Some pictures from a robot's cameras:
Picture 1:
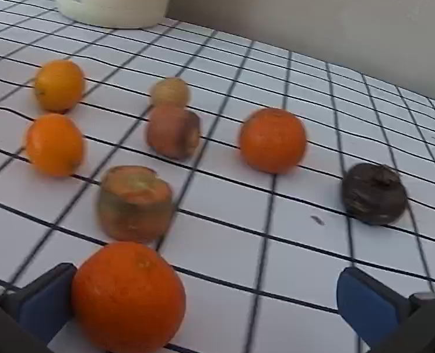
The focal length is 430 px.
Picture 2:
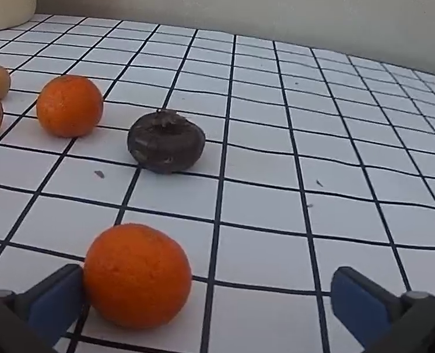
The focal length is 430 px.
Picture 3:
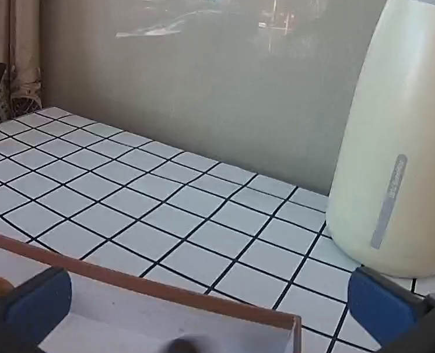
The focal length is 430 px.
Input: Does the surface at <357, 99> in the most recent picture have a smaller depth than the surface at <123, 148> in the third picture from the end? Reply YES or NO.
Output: NO
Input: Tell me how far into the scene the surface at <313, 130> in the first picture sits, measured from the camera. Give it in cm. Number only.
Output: 34.2
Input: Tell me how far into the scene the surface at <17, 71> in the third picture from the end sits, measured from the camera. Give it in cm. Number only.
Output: 31.3
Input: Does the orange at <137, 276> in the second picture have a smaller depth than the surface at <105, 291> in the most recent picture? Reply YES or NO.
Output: YES
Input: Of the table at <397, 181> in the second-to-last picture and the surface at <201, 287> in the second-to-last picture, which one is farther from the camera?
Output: table at <397, 181> in the second-to-last picture
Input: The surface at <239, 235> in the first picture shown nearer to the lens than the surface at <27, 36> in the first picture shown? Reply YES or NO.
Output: YES
